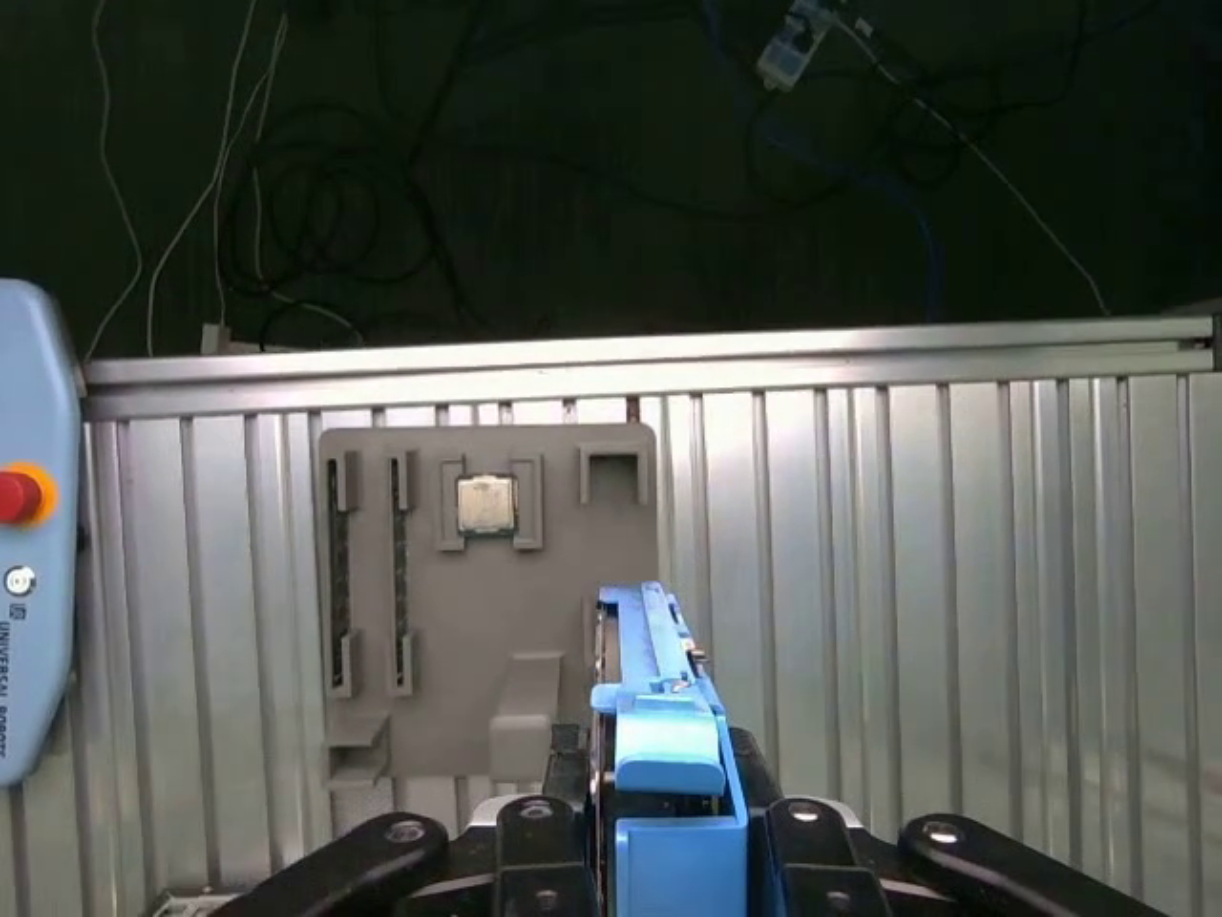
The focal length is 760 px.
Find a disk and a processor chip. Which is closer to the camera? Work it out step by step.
Disk: at (648, 660), depth ≈ 17.9 cm
Processor chip: at (487, 501), depth ≈ 45.4 cm
Compare the depths: 17.9 < 45.4
Closer to the camera: disk
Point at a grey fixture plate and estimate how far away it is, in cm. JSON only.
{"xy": [384, 633], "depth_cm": 46.3}
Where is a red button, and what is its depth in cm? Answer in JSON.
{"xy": [16, 497], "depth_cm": 41.4}
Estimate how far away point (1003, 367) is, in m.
0.484
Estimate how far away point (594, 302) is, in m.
1.312
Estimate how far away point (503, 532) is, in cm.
45.6
